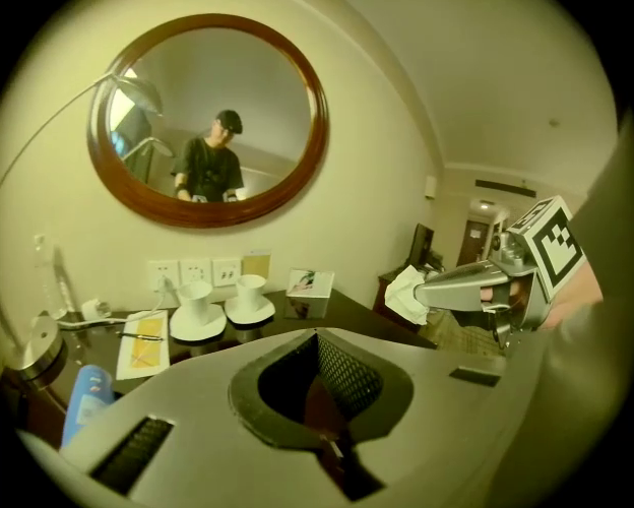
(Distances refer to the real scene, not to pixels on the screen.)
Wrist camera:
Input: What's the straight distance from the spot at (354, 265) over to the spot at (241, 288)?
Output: about 682mm
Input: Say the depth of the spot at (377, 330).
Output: about 441mm
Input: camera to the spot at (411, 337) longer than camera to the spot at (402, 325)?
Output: no
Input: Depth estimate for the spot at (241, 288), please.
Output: about 376mm
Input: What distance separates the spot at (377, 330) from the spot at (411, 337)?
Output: about 119mm
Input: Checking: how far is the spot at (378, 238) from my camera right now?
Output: about 1038mm
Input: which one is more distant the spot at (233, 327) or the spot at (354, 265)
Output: the spot at (354, 265)
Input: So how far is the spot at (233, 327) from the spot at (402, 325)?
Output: about 1186mm
